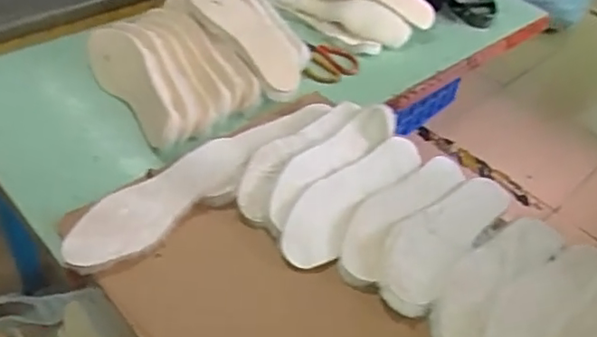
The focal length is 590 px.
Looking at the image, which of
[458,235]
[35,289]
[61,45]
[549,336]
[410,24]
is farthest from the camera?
[35,289]

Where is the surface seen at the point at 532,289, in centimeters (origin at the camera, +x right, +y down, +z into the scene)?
(29.4, 15.2, 73.6)

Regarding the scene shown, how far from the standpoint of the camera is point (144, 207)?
770 millimetres

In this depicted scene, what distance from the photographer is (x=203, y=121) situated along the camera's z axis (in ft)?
2.996

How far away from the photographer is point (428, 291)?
28.53 inches

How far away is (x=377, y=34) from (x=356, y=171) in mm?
449

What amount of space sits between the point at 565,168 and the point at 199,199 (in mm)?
1635

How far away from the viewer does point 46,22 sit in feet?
3.593

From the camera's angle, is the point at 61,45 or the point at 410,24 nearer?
the point at 61,45

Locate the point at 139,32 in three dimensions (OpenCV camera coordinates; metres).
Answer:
(-0.275, -0.235, 1.014)

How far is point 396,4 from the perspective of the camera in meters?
1.181

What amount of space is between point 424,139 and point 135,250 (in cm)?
152.9

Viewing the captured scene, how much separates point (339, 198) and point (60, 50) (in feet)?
1.994

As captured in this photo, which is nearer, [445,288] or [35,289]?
[445,288]

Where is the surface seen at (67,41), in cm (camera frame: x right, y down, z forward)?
(-41.9, -23.0, 106.2)

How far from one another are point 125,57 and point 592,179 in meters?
1.677

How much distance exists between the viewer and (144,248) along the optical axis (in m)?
0.742

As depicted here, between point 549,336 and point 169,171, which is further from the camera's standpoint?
point 169,171

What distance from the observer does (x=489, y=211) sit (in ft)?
2.738

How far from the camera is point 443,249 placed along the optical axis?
2.528ft

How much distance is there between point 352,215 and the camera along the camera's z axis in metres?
0.799

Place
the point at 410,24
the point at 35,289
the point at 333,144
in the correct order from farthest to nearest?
the point at 35,289
the point at 410,24
the point at 333,144

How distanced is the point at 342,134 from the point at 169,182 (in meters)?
0.271
